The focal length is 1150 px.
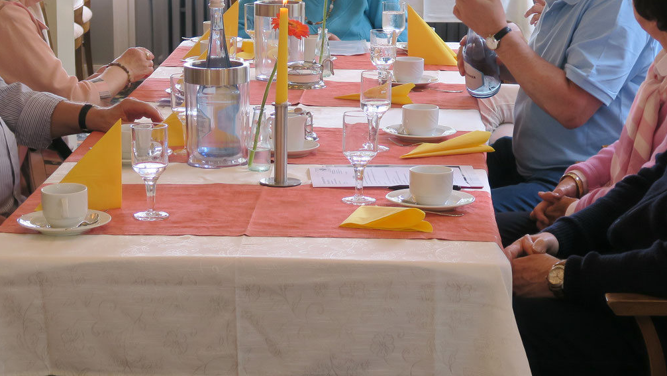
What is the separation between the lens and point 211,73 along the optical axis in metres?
2.08

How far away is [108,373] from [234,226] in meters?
0.28

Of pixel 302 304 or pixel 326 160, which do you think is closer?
pixel 302 304

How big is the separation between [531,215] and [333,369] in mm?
993

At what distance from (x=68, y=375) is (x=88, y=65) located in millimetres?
4771

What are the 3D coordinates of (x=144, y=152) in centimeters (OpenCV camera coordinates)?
(-29, -6, 177)

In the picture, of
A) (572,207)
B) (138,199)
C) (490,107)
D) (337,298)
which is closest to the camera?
(337,298)

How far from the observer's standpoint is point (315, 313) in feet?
5.25

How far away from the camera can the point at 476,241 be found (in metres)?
1.68

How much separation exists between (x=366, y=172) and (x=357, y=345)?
1.73ft

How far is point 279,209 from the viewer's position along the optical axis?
1815mm

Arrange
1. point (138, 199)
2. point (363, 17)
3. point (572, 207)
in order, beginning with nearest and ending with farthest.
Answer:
1. point (138, 199)
2. point (572, 207)
3. point (363, 17)

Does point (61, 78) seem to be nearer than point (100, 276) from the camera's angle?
No

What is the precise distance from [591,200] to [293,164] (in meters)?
0.61

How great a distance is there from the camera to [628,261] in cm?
175

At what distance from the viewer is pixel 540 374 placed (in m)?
1.78

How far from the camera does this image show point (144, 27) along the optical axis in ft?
22.3

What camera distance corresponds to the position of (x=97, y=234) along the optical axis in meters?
1.70

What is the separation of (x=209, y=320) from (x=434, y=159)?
2.44 ft

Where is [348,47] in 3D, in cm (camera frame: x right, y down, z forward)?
(5, -44, 366)

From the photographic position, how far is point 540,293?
1.89 meters

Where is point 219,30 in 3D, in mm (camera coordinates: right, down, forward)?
(-221, -304, 2228)

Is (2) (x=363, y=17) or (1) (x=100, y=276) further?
(2) (x=363, y=17)
